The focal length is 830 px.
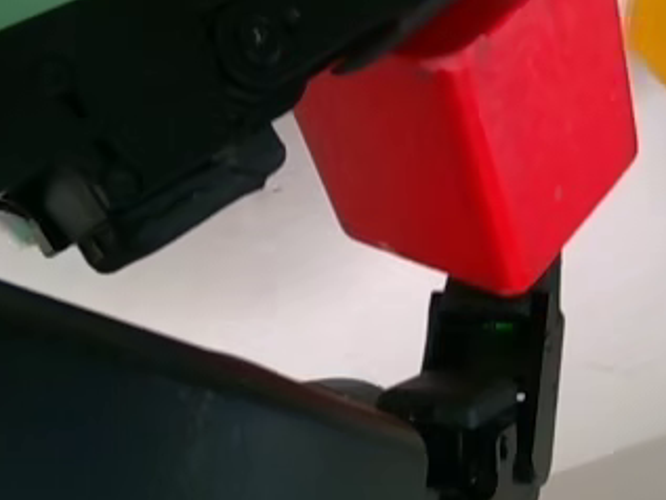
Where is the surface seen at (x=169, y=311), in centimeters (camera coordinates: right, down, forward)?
(-7.0, 2.6, 36.1)

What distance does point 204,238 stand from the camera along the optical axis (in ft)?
1.084

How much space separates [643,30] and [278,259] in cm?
17.6

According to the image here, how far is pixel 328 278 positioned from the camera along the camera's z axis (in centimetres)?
38.8

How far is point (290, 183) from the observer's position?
326 millimetres

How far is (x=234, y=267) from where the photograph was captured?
0.354 meters

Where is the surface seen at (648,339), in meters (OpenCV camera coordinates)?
(0.241, 0.068, 0.625)

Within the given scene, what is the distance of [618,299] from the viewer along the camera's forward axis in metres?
0.543

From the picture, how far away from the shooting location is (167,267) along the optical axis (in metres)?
0.336

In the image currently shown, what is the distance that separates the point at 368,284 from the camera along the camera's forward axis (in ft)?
1.335

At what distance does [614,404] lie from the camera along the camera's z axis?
2.353ft

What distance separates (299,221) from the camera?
0.347 meters

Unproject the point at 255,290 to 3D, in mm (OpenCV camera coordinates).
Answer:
(-35, 18, 375)
